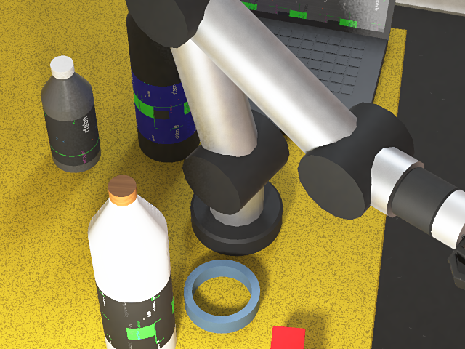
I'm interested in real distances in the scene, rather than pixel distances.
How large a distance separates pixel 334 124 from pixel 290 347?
288 mm

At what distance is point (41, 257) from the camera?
160.8 cm

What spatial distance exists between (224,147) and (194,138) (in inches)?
8.61

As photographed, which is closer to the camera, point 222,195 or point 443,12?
point 222,195

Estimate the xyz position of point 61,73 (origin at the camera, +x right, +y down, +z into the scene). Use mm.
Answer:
(-221, -130, 1573)

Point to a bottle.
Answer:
(70,118)

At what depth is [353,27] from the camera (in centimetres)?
184.9

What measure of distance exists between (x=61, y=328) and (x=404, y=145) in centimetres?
49.4

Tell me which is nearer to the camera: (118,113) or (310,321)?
(310,321)

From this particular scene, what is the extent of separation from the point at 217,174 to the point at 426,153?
1467 millimetres

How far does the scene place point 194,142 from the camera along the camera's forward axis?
1.706m

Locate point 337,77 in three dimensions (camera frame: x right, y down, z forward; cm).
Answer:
(15.4, -14.3, 179.3)

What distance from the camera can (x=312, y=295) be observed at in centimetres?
156.7

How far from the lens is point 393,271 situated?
2.668 metres

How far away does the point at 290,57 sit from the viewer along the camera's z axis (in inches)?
54.00

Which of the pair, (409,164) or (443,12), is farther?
(443,12)

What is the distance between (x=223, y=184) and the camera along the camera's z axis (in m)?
1.500

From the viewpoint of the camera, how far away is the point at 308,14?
1.857 m
